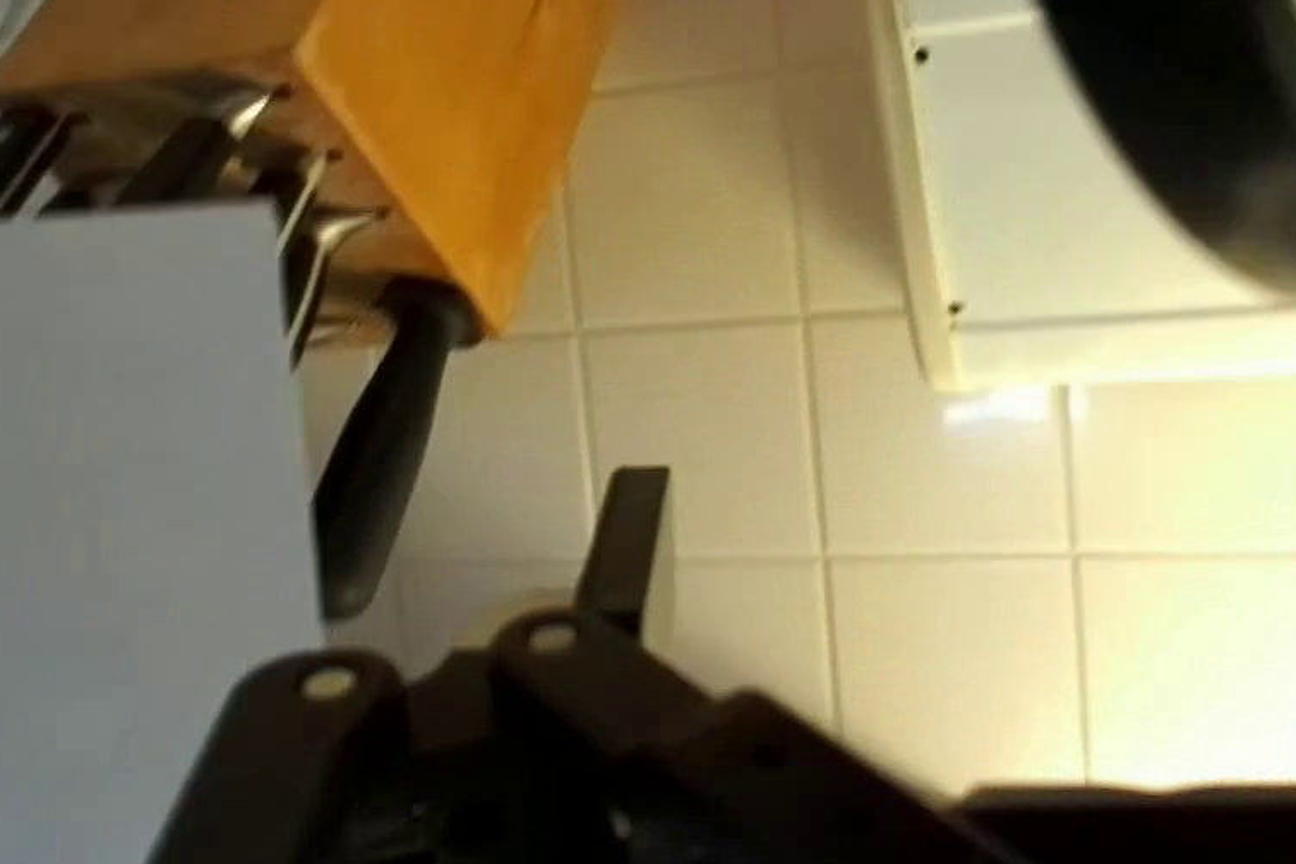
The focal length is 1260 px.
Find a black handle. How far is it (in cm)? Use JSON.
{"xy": [369, 475], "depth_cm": 34.7}
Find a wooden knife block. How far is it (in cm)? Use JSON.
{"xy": [415, 4], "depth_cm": 37.2}
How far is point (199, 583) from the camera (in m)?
0.24
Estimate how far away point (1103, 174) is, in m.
0.43
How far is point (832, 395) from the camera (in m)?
0.59
